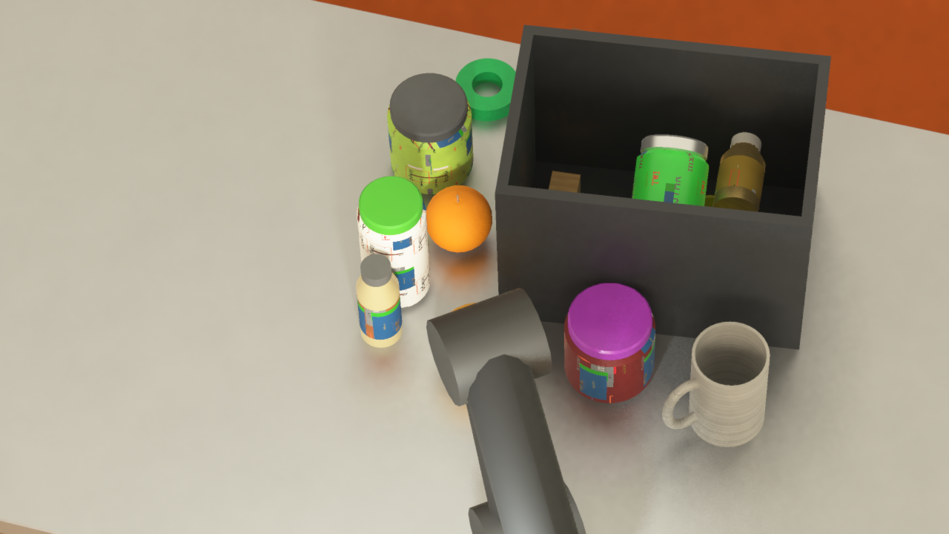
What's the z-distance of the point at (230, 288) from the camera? 3.44 meters
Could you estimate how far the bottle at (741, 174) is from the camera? 3.35 meters
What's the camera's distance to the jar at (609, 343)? 3.29 meters
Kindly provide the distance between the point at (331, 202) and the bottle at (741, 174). 0.43 meters
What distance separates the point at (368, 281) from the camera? 3.31 meters
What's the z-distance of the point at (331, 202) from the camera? 3.50 meters
